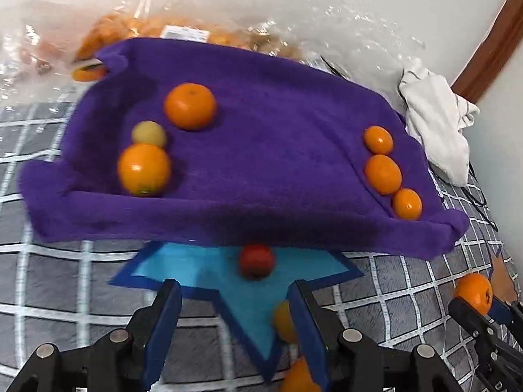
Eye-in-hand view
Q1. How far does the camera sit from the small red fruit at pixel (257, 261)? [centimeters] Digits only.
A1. 14.9

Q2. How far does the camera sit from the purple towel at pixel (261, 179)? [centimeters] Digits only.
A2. 19.9

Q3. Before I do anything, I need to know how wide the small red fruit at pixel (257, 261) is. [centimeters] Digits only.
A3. 2.2

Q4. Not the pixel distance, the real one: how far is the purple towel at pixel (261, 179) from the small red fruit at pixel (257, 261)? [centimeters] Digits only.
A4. 7.4

